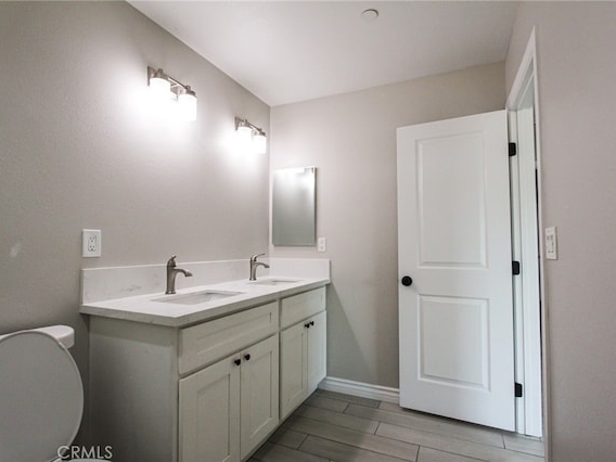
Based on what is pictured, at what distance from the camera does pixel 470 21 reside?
1.67m

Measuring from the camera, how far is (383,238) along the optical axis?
229 cm

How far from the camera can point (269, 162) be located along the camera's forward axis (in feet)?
8.94

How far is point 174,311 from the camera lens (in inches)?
48.4

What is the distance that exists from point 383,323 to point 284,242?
1046 millimetres

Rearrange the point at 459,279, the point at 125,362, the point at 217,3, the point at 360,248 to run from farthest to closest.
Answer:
the point at 360,248
the point at 459,279
the point at 217,3
the point at 125,362

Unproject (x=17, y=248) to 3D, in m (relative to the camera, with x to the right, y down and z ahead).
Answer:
(-1.11, 0.07, 1.19)

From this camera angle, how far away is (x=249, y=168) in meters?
2.47

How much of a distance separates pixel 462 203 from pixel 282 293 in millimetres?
1301

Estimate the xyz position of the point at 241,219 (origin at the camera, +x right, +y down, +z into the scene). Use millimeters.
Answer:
(-517, -89, 2379)

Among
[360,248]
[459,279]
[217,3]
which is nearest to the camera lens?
[217,3]

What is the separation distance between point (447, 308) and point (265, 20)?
81.7 inches

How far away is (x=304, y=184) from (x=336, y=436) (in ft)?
5.92

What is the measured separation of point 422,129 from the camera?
2068mm

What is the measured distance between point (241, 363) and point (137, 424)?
0.45 meters

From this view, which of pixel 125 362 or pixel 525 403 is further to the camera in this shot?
pixel 525 403

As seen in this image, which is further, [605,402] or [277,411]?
[277,411]

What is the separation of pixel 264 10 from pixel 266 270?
1.86 metres

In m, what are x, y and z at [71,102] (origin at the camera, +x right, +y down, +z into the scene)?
(-1.04, -0.57, 1.36)

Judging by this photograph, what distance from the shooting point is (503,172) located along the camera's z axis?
1828mm

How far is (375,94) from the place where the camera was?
2372 mm

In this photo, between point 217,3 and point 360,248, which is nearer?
point 217,3

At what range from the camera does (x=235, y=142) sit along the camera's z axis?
232 cm
